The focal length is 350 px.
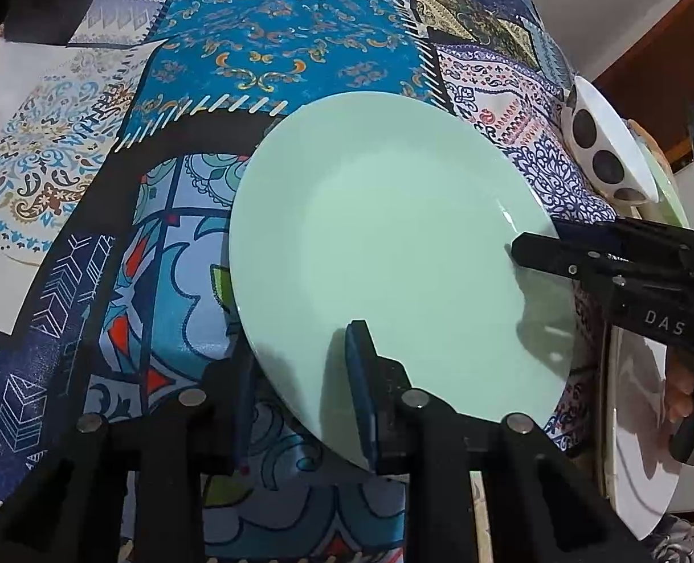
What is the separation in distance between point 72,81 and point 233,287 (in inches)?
9.82

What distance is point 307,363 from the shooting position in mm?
114

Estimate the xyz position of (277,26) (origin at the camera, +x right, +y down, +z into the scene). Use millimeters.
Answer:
(-42, -168, 183)

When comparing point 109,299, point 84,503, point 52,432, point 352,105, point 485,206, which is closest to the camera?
point 84,503

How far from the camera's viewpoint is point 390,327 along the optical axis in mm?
136

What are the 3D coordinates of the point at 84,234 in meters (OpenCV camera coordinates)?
(-0.120, -0.019, 0.127)

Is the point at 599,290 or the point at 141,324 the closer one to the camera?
the point at 141,324

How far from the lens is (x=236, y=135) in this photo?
14.1 cm

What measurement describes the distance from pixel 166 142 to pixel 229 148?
0.116 feet

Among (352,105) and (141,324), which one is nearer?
(141,324)

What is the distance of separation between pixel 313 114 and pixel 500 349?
0.444ft

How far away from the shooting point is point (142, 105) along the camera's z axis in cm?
16.6

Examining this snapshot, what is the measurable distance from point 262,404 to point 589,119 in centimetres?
30.6

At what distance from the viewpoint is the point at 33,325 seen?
96 millimetres

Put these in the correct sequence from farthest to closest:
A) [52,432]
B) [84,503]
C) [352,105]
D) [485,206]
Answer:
[485,206]
[352,105]
[52,432]
[84,503]

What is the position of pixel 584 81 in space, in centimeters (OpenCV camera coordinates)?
(24.9, -18.8, 24.9)

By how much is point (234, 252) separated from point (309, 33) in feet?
0.572

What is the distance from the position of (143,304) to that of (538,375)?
172mm

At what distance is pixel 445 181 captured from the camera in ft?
0.551

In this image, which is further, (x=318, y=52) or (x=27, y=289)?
(x=318, y=52)

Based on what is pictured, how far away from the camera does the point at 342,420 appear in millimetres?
112

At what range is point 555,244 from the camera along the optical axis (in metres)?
0.157

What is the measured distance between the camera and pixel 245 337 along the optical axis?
10.8 cm
